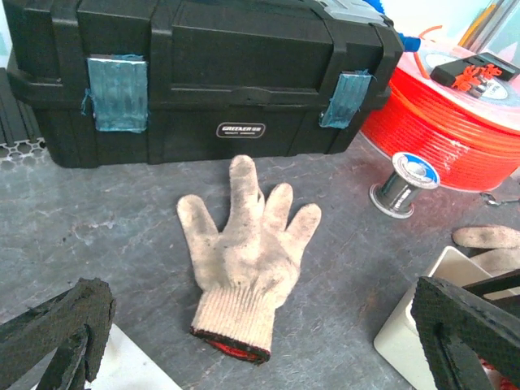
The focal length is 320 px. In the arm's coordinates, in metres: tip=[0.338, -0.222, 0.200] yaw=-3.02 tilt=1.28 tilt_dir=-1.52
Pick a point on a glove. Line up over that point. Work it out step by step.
Glove: pixel (248, 260)
Where the gripper would land: below the image
Error right in the image ≈ 0.016 m
Error up in the image ≈ 0.129 m
Image right, in the arm's axes = (cos(yaw), sin(yaw)) = (cos(-3.02), sin(-3.02)) = (-0.993, -0.121)
Image up, in the arm's axes = (-sin(yaw), cos(yaw)) = (0.121, -0.993)
Move = error right × image right + error up × image up = 0.016 × (-0.993, -0.121) + 0.129 × (0.121, -0.993) = (0.000, -0.130) m
Goal = tip + move = (0.338, -0.222) + (0.000, -0.130) = (0.338, -0.352) m
Length of the move = √(0.000² + (-0.130)²) = 0.130 m
Lined up already (within 0.02 m)? 0.130 ≥ 0.02, so no
